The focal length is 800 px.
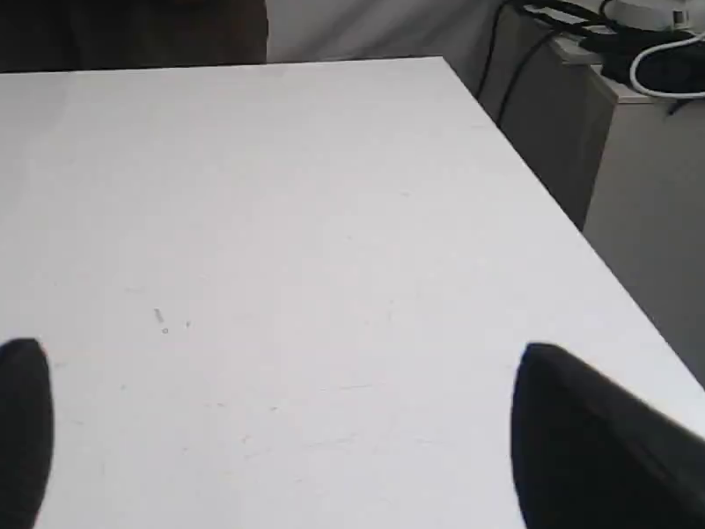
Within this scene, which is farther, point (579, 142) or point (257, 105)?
point (579, 142)

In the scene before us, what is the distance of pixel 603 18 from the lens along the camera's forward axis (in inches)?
36.77

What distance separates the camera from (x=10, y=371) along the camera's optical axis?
10.1 centimetres

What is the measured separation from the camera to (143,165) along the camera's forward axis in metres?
0.52

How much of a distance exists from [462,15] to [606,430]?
1.04 m

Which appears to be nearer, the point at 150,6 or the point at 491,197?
the point at 491,197

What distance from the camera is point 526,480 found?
0.12 m

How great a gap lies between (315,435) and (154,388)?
0.256ft

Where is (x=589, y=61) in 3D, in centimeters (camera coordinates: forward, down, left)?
(91.0, -22.8, -26.3)

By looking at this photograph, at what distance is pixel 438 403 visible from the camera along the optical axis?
37.7 centimetres

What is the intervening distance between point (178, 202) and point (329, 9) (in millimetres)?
607

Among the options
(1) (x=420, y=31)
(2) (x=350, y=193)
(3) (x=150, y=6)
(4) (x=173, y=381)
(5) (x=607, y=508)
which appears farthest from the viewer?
(1) (x=420, y=31)

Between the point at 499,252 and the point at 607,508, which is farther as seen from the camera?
the point at 499,252

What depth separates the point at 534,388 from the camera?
0.375ft

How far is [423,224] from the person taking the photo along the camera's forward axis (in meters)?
0.49

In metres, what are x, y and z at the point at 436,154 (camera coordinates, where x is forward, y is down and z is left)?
(0.563, -0.077, -0.058)

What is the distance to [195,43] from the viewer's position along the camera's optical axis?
2.554 ft

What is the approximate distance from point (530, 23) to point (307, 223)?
632 millimetres

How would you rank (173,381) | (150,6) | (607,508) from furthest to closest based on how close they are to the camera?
1. (150,6)
2. (173,381)
3. (607,508)

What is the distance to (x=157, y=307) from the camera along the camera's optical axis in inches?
16.24

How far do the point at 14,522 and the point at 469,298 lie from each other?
351mm

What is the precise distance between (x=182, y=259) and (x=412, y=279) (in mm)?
129

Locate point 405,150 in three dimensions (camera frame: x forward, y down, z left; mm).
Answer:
(565, -81, -37)
